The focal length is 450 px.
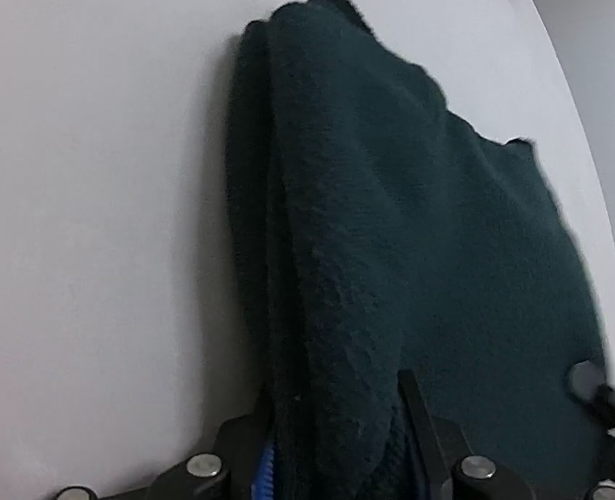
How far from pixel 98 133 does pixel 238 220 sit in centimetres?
4.6

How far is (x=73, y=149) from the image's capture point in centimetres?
9.2

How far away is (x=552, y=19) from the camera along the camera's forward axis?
1990mm

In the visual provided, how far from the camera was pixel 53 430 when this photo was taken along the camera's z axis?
0.074 m

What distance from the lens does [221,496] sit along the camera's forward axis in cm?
7.7

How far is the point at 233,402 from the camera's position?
0.108 meters

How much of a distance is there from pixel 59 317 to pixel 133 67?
69 mm

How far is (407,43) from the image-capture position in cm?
26.2

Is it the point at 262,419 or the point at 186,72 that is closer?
the point at 262,419

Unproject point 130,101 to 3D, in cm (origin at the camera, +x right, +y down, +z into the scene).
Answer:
(-4.7, -3.9, 10.7)

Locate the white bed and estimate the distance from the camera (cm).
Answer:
(11, 128), 8.0 cm

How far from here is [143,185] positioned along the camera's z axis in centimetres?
10.5

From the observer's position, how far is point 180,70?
122 millimetres

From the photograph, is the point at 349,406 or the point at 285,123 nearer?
the point at 349,406

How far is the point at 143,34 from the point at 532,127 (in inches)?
19.29

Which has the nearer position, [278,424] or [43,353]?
[43,353]

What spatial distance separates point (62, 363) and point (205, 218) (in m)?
0.054

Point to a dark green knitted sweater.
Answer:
[410, 230]

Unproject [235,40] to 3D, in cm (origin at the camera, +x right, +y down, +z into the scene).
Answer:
(-2.6, -7.4, 14.4)
